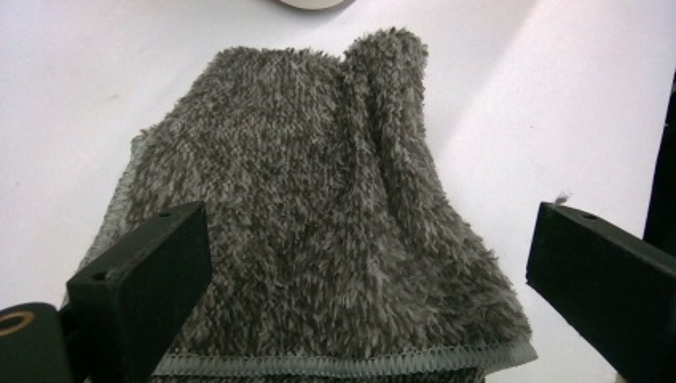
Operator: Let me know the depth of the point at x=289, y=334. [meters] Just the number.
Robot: 0.108
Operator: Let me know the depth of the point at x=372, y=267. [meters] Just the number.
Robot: 0.104
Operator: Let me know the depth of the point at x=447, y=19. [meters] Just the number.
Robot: 0.217
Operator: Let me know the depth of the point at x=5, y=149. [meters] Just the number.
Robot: 0.157
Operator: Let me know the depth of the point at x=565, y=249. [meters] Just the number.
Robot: 0.082
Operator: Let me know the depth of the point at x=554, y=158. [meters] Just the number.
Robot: 0.180
